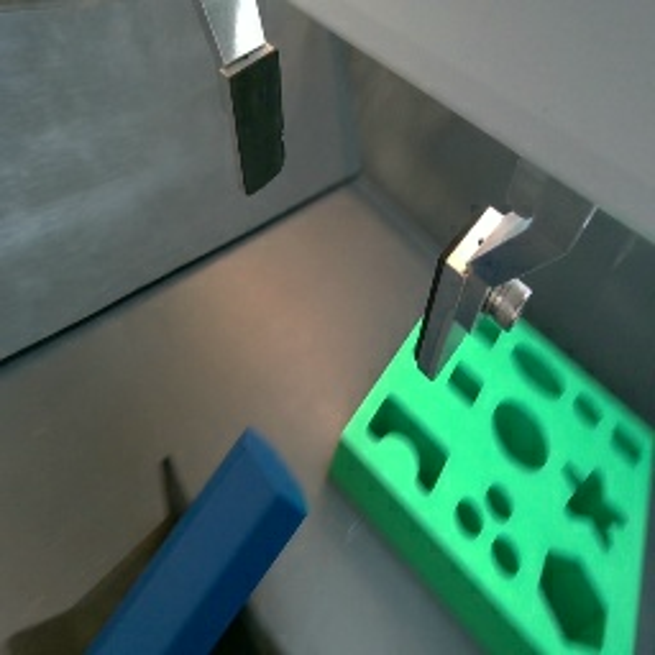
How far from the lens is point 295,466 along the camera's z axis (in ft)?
1.136

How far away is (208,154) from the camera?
443mm

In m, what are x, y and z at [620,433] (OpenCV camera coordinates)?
(0.297, 0.079, 0.390)

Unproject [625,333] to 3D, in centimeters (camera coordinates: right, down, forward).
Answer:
(33.8, 0.5, 43.7)

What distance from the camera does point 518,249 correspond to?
0.098 m

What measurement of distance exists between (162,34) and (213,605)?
1.361 feet

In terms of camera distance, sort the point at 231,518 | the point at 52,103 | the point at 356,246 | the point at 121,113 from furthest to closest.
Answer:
the point at 356,246 → the point at 121,113 → the point at 52,103 → the point at 231,518

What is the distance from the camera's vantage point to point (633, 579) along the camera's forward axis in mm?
308

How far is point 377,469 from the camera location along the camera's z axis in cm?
30.6

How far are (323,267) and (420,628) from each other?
29.7 cm

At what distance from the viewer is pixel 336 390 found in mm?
396

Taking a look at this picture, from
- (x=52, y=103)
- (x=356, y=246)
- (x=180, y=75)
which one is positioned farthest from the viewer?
(x=356, y=246)

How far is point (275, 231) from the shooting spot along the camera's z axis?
49.3cm

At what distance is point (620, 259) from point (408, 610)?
0.356 metres

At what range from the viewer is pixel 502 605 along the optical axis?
0.900 ft

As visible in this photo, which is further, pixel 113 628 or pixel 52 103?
pixel 52 103

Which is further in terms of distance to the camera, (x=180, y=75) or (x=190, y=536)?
(x=180, y=75)

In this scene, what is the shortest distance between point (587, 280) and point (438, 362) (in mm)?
420

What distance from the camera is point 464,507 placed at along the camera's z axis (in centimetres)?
31.5

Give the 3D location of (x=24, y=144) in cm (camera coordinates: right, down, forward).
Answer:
(-25.3, -11.7, 33.8)

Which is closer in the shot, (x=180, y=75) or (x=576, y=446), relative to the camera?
(x=576, y=446)

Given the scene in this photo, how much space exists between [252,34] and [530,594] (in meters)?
0.316

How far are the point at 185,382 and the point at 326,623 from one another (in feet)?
0.631
